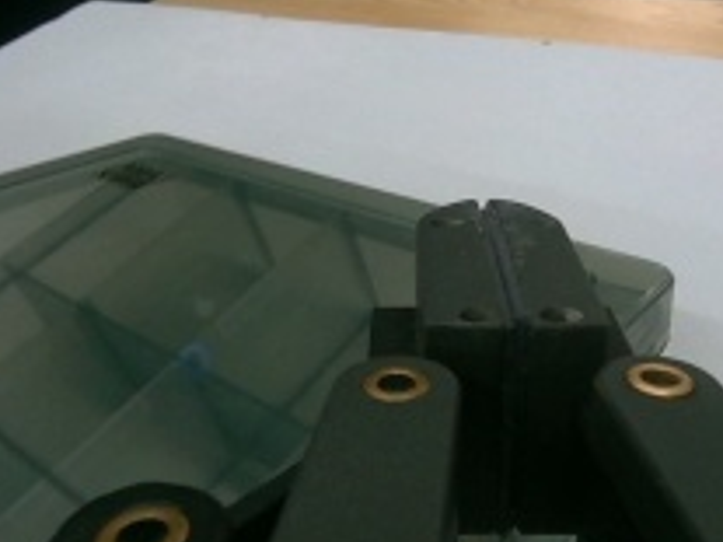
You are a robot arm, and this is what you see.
Distance, point (x=406, y=396) to point (x=707, y=410)?
A. 8.6 centimetres
B. 15.0 centimetres
C. 2.8 centimetres
D. 4.9 centimetres

C

Estimate depth: point (x=218, y=215).
A. 14.1 centimetres
B. 25.0 centimetres

B

Estimate the camera's range to point (x=141, y=54).
A. 128.1 centimetres
B. 207.2 centimetres
C. 79.2 centimetres
D. 48.9 centimetres

D

